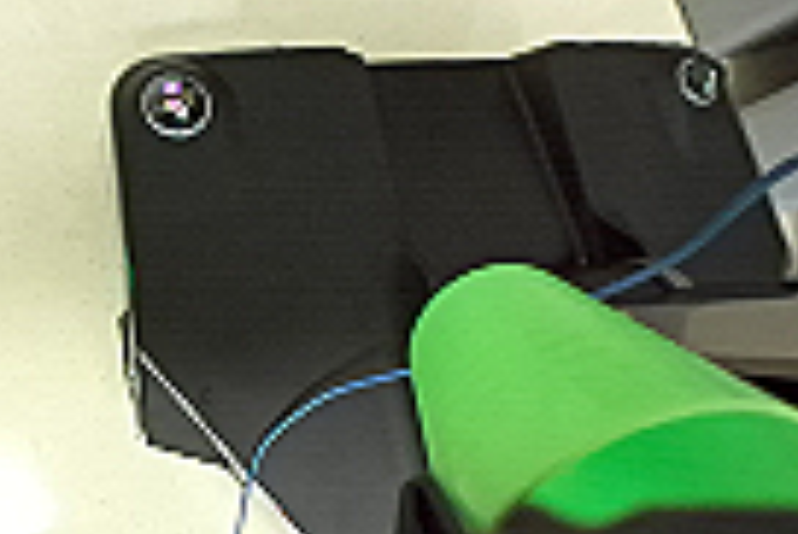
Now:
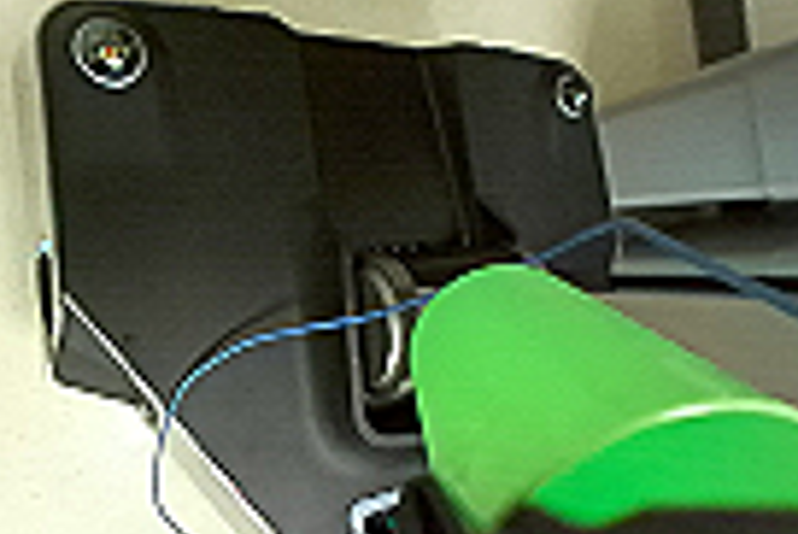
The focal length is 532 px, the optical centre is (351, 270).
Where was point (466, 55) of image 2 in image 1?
[561, 56]
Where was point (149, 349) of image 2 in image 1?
[228, 403]
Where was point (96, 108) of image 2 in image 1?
[165, 161]
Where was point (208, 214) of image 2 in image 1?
[282, 256]
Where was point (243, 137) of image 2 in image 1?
[314, 173]
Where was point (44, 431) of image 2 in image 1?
[155, 492]
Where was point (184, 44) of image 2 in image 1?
[250, 87]
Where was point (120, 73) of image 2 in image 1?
[186, 122]
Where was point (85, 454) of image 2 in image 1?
[195, 517]
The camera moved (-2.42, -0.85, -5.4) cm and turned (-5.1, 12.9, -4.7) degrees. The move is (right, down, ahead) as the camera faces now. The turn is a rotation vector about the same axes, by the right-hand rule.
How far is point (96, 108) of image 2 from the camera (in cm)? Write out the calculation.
In image 1: (165, 161)
Lens distortion: small
Corrected for the turn = (165, 161) rotated by (5.1, -12.9, 4.7) degrees = (23, 72)
Parallax in x = 23 − 96 = -73 px
Pixels from centre = 23 − 351 = -328 px
Depth = (focal length × move right − pixels from centre × move ahead) ÷ parallax = (532 × (-2.42) − (-328) × (-5.4)) ÷ (-73) = (-1287.44 − 1771.2) ÷ (-73) = -3058.64 ÷ (-73) = 41.9 cm
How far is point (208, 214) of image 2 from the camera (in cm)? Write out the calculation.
In image 1: (282, 256)
Lens distortion: small
Corrected for the turn = (282, 256) rotated by (5.1, -12.9, 4.7) degrees = (157, 195)
Parallax in x = 157 − 208 = -51 px
Pixels from centre = 157 − 351 = -194 px
Depth = (focal length × move right − pixels from centre × move ahead) ÷ parallax = (532 × (-2.42) − (-194) × (-5.4)) ÷ (-51) = (-1287.44 − 1047.6) ÷ (-51) = -2335.04 ÷ (-51) = 45.8 cm
